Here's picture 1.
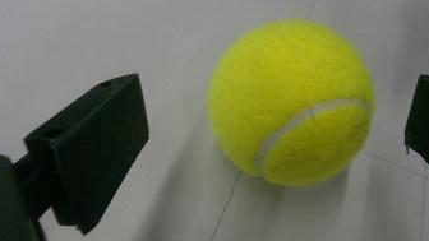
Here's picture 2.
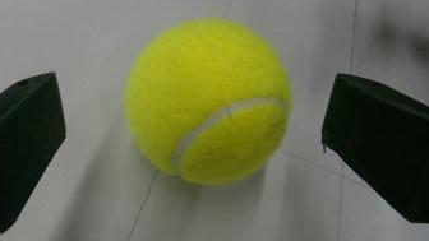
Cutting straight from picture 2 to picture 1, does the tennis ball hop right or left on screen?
Right

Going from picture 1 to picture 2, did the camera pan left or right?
Right

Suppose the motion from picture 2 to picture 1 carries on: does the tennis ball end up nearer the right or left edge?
Right

